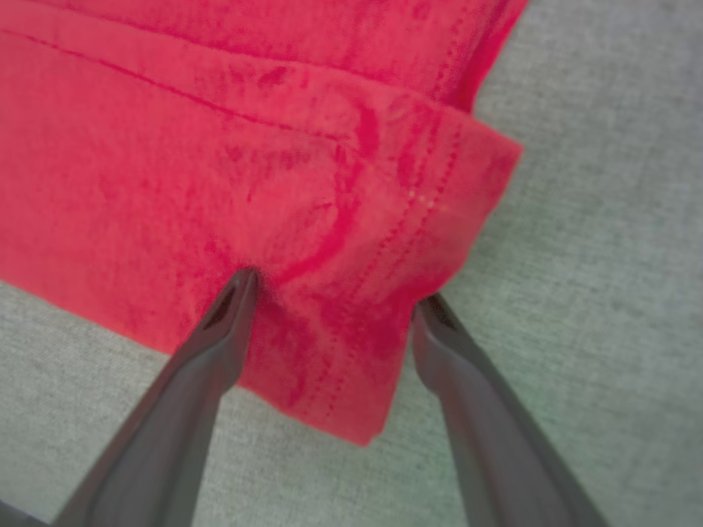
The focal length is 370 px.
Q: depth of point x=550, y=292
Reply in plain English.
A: Maybe 3.7 inches.
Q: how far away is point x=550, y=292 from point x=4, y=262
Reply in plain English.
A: Somewhere around 6.2 inches.
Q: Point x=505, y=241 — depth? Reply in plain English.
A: Around 3.7 inches.
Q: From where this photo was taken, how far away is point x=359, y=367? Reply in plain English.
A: The depth is 4.0 inches.
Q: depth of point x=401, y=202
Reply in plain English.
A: 3.4 inches from the camera.
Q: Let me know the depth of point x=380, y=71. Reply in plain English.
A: The camera is 3.4 inches from point x=380, y=71.
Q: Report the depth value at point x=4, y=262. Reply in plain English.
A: The depth is 4.0 inches.
